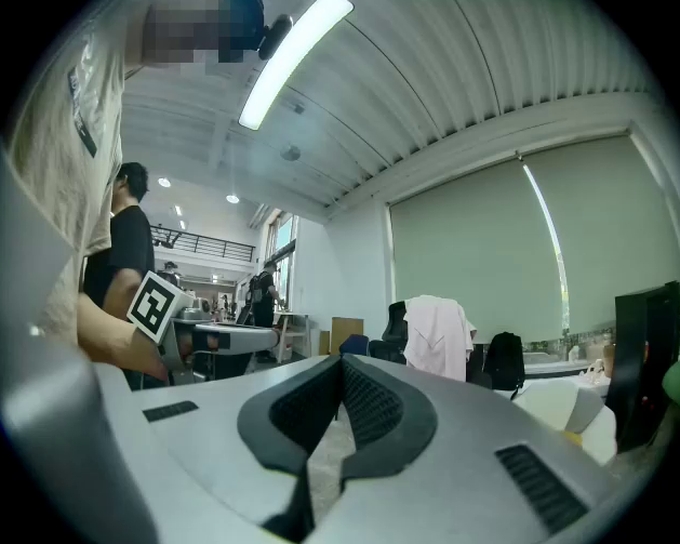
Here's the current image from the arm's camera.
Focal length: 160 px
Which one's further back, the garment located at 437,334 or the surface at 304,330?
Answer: the surface at 304,330
